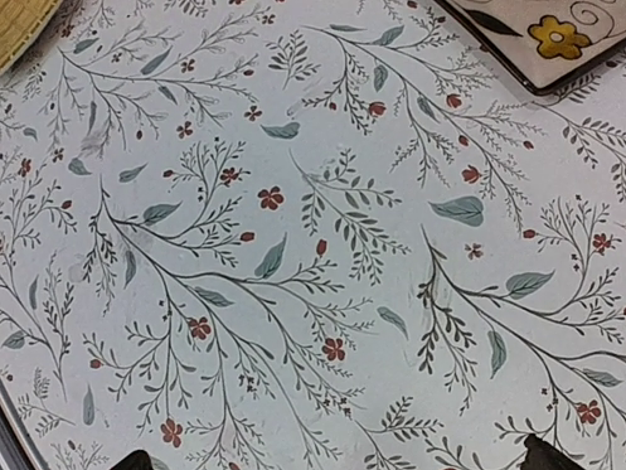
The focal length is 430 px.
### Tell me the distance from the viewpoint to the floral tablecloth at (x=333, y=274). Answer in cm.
25.8

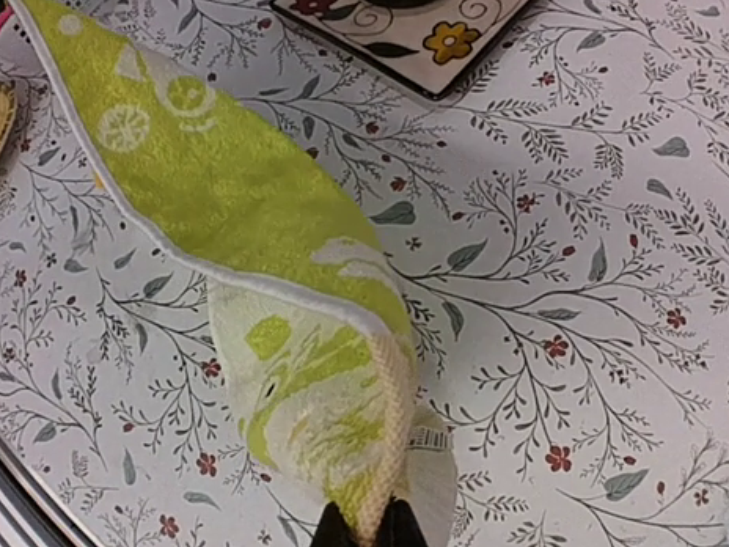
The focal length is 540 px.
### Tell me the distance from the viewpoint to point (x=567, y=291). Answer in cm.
35.3

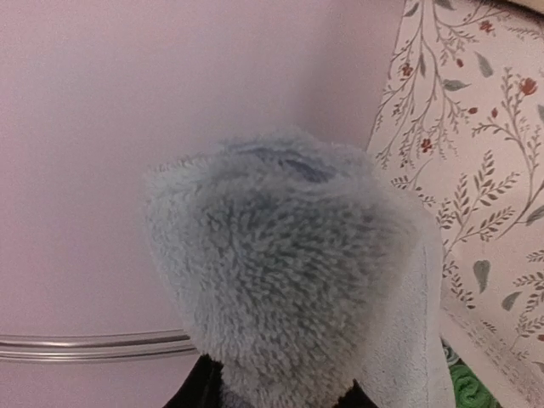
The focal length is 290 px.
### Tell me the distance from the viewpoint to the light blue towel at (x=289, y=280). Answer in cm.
6.2

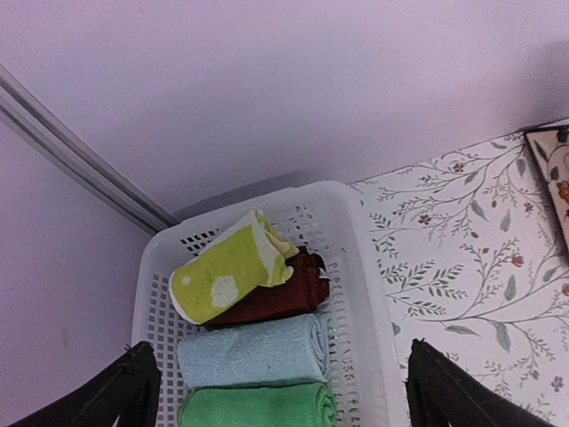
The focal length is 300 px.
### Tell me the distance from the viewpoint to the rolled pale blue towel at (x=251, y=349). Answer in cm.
27.6

